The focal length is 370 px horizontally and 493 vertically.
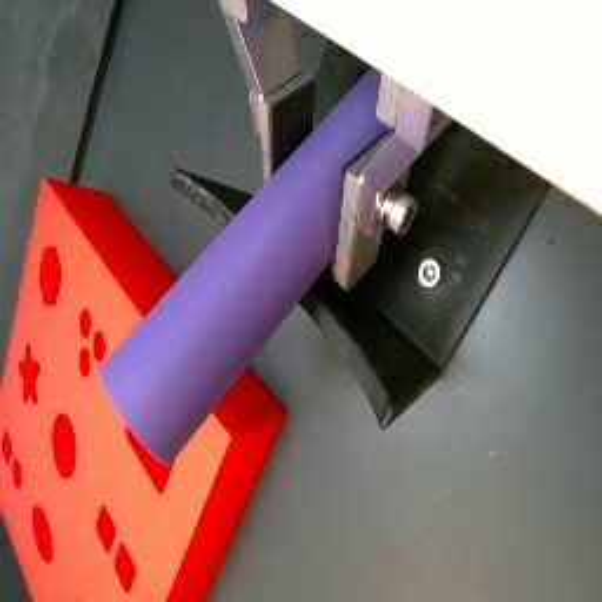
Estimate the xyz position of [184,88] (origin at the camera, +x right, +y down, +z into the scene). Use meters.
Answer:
(-0.080, -0.118, 0.267)

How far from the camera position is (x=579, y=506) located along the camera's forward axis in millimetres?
144

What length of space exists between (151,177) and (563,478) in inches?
11.45

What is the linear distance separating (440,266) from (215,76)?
18.0 centimetres

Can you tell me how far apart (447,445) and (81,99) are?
34.9 centimetres

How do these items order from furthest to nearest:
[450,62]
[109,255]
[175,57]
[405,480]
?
[175,57] → [109,255] → [405,480] → [450,62]

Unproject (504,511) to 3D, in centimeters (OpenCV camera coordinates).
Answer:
(9.1, 6.8, 15.8)

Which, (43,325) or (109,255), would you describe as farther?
(43,325)

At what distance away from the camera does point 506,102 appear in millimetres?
61

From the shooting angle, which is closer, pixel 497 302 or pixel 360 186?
pixel 360 186

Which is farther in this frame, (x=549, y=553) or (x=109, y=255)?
(x=109, y=255)

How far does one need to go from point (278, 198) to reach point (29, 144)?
0.317 metres

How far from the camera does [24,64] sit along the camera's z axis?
30.3 centimetres

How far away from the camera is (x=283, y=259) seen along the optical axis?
118 mm

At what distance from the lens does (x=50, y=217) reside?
27.6 cm

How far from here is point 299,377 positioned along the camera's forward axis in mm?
215

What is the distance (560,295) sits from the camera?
0.482 feet

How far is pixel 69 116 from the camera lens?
32.2 centimetres

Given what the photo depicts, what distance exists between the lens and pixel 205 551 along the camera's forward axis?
219mm

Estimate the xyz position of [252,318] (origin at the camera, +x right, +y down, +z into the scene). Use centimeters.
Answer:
(-1.3, 0.3, 11.5)

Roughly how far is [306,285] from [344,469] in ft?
0.344

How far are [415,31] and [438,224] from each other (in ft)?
0.353

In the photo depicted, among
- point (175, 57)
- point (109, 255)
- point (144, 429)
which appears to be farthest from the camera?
point (175, 57)
